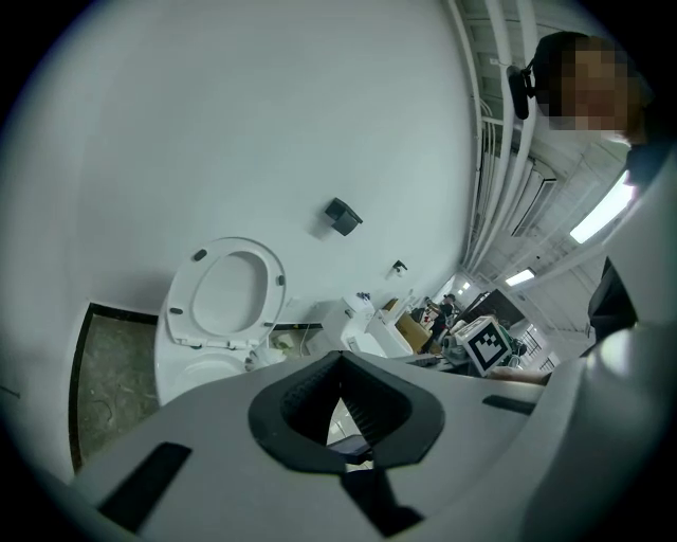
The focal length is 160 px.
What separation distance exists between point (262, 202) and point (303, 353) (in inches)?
47.24

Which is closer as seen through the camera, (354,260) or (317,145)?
(317,145)

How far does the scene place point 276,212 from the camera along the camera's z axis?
2.239 feet

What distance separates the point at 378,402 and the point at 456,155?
5.917ft

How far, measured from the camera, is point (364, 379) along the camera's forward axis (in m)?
0.079

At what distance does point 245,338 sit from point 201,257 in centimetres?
35.2

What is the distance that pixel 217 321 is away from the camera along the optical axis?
0.463m

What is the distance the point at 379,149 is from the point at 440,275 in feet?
11.363

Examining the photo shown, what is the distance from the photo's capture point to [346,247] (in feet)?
3.598

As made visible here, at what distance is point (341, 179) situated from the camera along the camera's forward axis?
745 mm

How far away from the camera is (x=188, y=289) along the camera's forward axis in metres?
0.354

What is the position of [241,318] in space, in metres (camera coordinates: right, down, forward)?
(-0.349, 0.165, 0.526)

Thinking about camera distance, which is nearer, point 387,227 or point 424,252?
point 387,227

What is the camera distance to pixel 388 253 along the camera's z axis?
57.89 inches

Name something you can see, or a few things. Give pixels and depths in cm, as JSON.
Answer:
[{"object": "toilet", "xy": [218, 307], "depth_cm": 45.4}]

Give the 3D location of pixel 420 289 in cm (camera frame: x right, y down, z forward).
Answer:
(169.4, 33.6, 302.9)

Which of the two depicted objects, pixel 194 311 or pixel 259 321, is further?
pixel 259 321

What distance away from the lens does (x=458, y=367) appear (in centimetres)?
17.6
